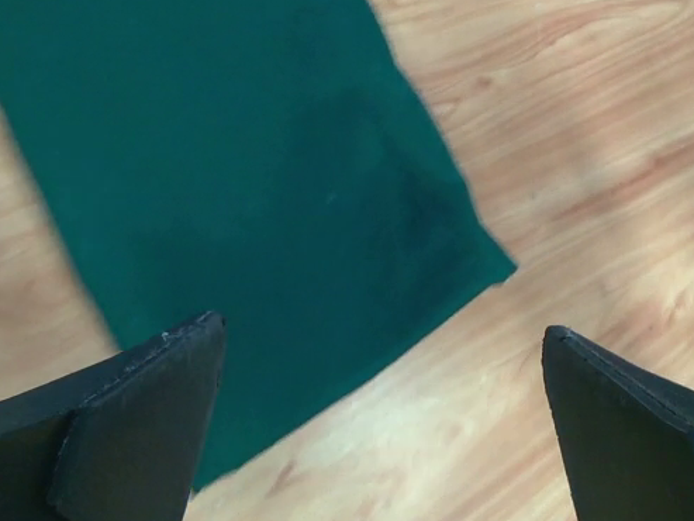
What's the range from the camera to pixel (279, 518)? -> 31.1 cm.
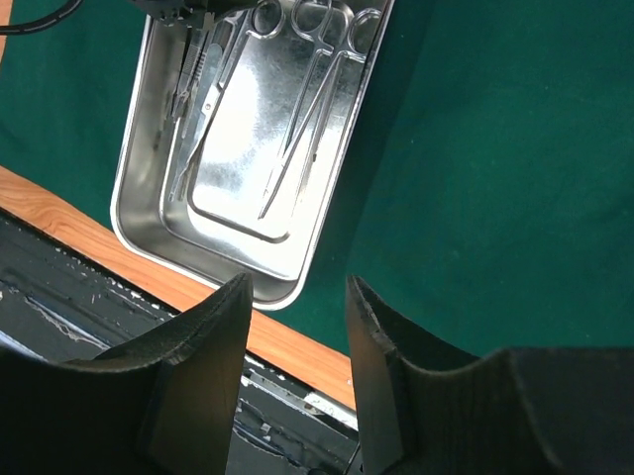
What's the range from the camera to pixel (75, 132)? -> 33.9 cm.
